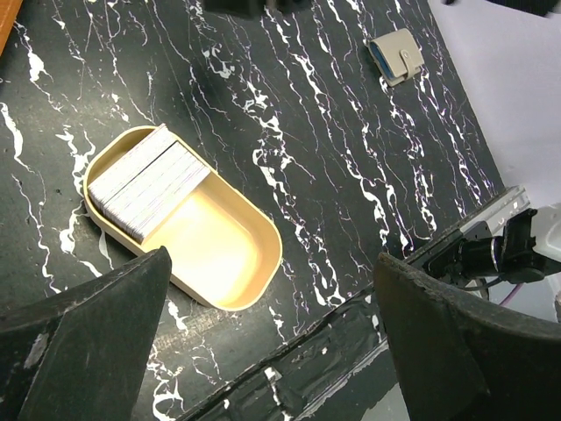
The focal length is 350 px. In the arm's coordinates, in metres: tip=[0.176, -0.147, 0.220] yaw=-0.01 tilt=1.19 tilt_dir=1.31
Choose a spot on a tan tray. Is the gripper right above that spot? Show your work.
Tan tray: at (223, 245)
Going straight down, the gripper lands at: (156, 278)
Gap right in the picture ≈ 0.064 m
Gap up in the picture ≈ 0.036 m
Picture right, in the arm's axes = (cos(yaw), sin(yaw)) = (cos(-0.01), sin(-0.01)) = (1.000, -0.010)
Picture up, in the arm's axes = (-sin(yaw), cos(yaw)) = (0.010, 1.000)
Move = gap right · picture right + gap up · picture up = 0.064 · (1.000, -0.010) + 0.036 · (0.010, 1.000) = (0.064, 0.035) m
New position = tip + move = (0.176, -0.147) + (0.064, 0.035) = (0.240, -0.112) m
Distance to move = √(0.064² + 0.035²) = 0.073 m
Lined up (within 0.02 m)? 0.073 ≥ 0.02, so no
